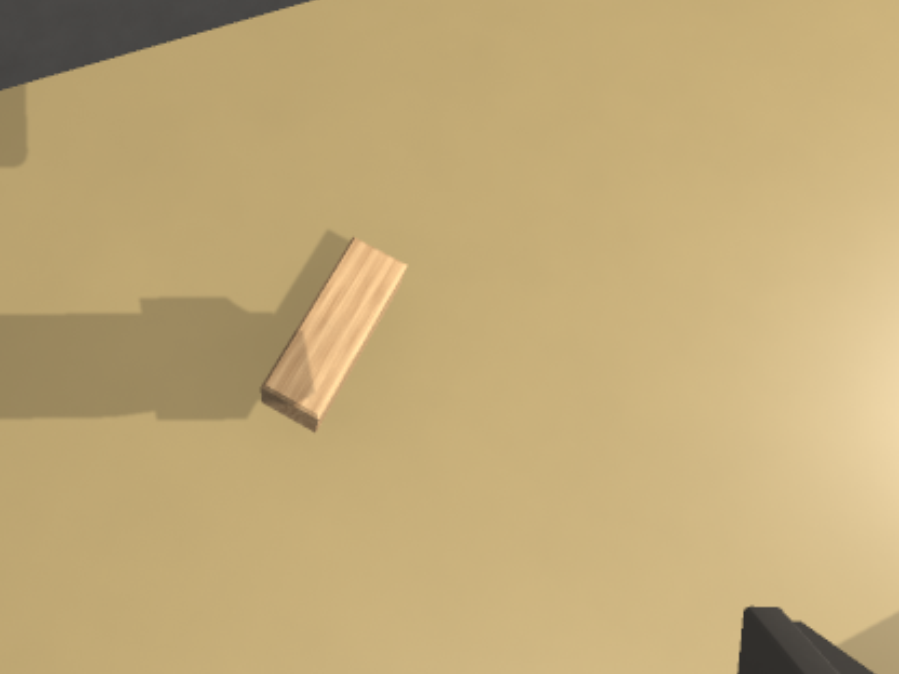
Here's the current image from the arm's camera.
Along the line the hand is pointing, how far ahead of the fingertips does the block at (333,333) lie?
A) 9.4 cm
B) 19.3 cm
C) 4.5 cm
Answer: B)
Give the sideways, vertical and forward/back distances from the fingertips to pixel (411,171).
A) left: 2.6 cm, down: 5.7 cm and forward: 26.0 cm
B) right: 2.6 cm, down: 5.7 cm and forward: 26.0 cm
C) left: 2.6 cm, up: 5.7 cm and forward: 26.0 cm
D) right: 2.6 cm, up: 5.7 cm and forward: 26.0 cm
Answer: D)
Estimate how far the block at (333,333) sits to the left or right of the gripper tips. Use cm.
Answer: Left: 0.5 cm
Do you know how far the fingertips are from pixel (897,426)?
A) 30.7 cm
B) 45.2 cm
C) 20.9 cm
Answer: A)
